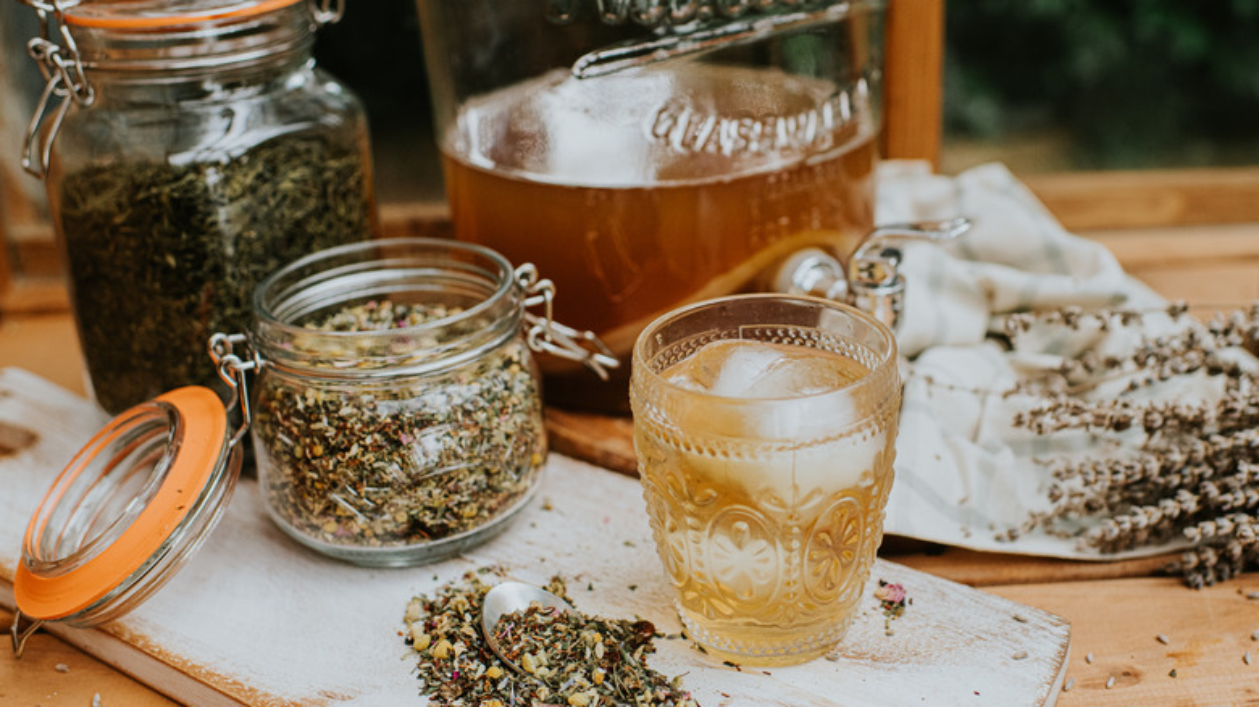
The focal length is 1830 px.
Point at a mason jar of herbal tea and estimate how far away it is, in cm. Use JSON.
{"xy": [402, 397], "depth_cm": 59.5}
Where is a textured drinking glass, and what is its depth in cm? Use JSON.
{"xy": [765, 467], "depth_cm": 52.9}
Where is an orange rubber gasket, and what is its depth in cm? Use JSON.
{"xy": [144, 523], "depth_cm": 56.5}
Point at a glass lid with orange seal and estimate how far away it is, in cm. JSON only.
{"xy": [131, 507], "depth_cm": 57.3}
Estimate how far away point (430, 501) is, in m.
0.598
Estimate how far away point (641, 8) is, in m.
0.650
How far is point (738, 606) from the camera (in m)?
0.554
